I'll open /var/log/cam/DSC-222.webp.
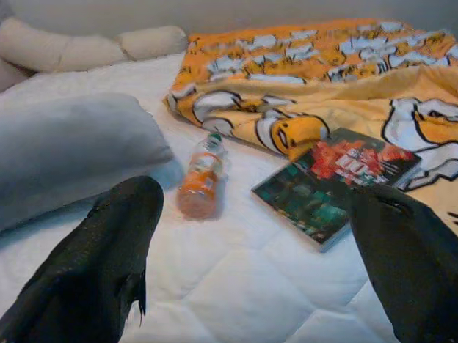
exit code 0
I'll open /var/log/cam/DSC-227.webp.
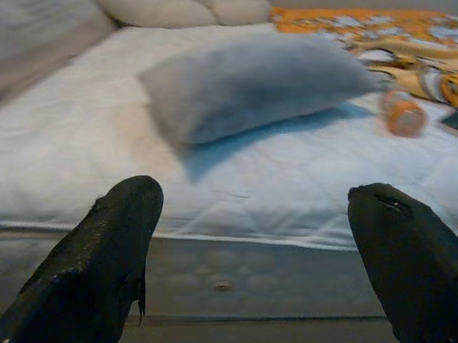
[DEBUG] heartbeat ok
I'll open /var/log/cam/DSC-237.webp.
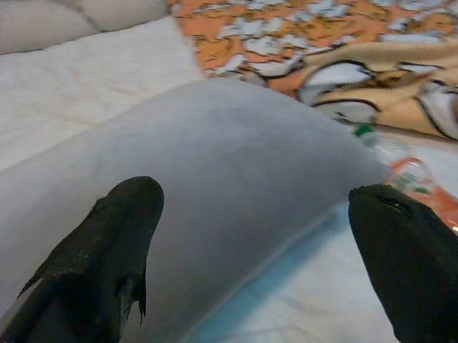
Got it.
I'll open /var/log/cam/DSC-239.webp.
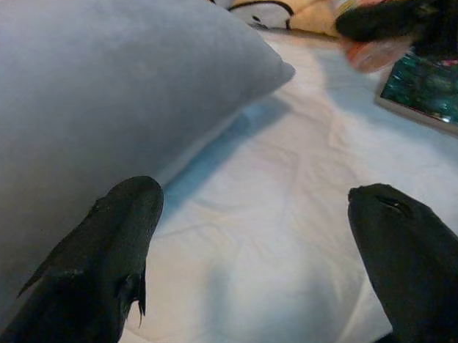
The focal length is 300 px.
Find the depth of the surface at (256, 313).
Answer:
24.2 centimeters
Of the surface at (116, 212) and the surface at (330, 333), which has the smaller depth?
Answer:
the surface at (116, 212)
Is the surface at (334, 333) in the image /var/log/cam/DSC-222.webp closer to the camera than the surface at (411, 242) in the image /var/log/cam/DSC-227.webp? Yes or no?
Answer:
no
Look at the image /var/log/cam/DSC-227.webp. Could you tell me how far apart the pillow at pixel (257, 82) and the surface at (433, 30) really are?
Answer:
106.4 centimeters
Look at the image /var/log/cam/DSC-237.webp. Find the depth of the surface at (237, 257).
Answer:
20.3 centimeters
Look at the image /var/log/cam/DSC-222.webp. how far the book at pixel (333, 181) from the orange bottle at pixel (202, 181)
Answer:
17.9 centimeters
